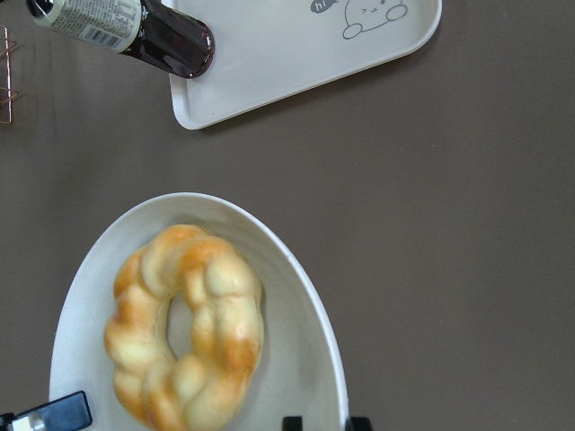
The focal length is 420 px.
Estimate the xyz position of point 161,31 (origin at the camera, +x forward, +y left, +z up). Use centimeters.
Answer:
(40.2, 12.3, 17.7)

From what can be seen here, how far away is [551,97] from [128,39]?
1.161 feet

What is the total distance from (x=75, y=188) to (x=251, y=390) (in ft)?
1.757

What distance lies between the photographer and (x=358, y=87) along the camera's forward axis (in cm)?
37.4

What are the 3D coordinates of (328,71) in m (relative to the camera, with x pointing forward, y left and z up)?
(0.388, -0.037, 0.134)

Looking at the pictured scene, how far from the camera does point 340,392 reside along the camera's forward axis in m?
0.156

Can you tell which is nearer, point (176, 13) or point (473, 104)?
point (473, 104)

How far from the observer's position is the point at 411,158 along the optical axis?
0.349m

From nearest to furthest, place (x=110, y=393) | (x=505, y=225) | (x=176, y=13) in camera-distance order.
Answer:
1. (x=110, y=393)
2. (x=505, y=225)
3. (x=176, y=13)

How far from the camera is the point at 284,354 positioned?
0.619 feet

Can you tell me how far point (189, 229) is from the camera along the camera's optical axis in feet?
0.718

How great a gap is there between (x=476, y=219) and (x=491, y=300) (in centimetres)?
6.3

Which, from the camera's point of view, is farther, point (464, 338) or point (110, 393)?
point (464, 338)

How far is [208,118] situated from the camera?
1.544 ft

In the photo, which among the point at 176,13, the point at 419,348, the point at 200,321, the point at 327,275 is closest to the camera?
the point at 200,321

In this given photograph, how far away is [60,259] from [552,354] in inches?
25.46

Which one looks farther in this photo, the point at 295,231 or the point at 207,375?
the point at 295,231

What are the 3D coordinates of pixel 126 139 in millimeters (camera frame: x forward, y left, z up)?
(555, 217, 100)

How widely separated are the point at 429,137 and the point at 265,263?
21.2 cm

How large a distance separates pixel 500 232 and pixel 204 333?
0.238 m

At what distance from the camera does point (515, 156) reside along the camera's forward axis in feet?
1.009

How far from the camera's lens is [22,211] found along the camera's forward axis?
708 millimetres

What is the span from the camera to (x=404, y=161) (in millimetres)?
352
